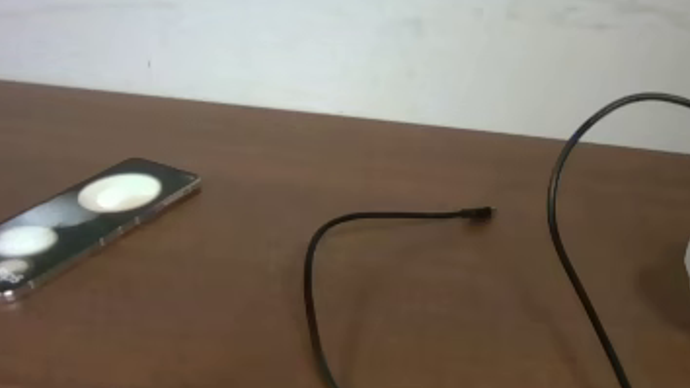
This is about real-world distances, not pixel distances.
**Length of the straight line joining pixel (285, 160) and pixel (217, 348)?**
231 millimetres.

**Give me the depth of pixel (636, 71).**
553 millimetres.

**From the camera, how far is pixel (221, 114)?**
653 millimetres.

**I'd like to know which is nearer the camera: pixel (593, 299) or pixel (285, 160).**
Pixel (593, 299).

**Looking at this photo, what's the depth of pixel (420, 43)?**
594 millimetres.

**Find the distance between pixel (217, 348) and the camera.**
359 millimetres.

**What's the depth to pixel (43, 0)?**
669 millimetres.

